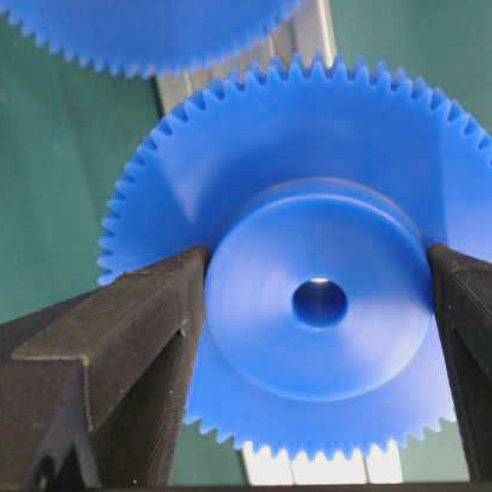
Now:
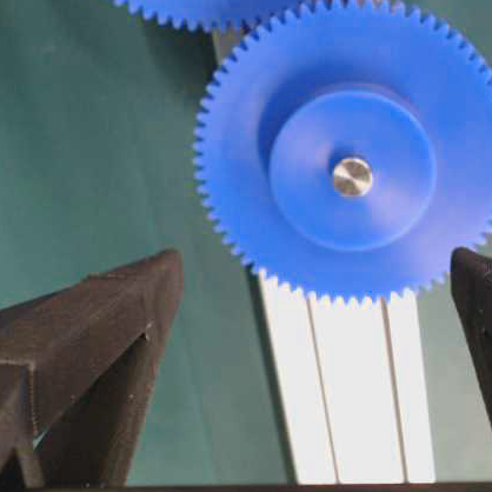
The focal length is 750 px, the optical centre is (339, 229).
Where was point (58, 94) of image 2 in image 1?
[9, 144]
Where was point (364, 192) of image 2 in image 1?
moved
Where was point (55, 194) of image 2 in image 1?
[10, 245]
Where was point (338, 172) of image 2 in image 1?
moved
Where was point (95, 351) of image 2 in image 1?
on the gripper
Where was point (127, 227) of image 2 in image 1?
[83, 278]
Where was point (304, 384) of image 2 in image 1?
hidden
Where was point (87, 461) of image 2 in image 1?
on the gripper
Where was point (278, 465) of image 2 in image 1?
out of view
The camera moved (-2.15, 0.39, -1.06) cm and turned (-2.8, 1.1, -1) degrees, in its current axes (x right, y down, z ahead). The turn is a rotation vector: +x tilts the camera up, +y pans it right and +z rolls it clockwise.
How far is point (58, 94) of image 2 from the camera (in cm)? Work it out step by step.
Same point in image 1: (9, 144)
Lens distortion: small
Without the rotation = (9, 144) rotated by (2.8, -1.1, 1) degrees = (-9, 100)
Shift in x = -9 - 58 = -67 px
Pixels from centre = -9 - 339 = -348 px
Depth = (focal length · move right - pixels from centre · move ahead) / shift = (750 · (-2.15) - (-348) · (-1.06)) / (-67) = (-1612.5 - 368.88) / (-67) = -1981.38 / (-67) = 29.6 cm
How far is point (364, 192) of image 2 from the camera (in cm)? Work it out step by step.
Same point in image 1: it moved, so can't triangulate
Estimated depth ≈ 18.1 cm
